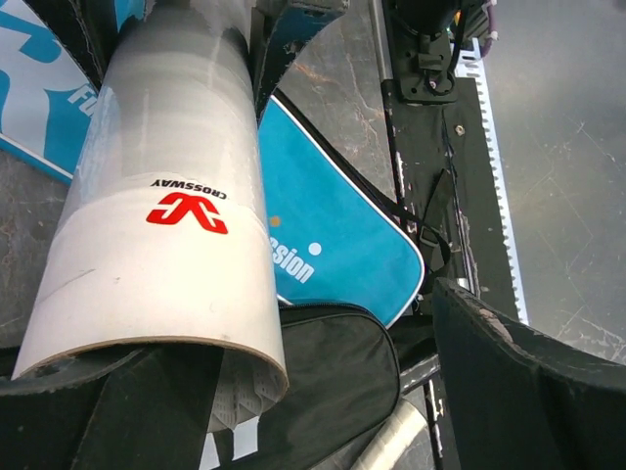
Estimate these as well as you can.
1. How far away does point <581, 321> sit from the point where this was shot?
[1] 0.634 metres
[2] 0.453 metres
[2] 0.453 metres
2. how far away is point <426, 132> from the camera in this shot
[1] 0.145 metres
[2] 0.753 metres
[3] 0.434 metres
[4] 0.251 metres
[3] 0.434 metres
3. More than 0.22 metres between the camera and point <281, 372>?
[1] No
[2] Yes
[1] No
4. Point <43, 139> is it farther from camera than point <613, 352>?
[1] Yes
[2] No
[2] No
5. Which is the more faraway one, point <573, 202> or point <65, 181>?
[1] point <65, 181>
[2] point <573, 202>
[2] point <573, 202>
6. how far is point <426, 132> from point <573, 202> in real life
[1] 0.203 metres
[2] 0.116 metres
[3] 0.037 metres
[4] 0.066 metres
[1] 0.203 metres
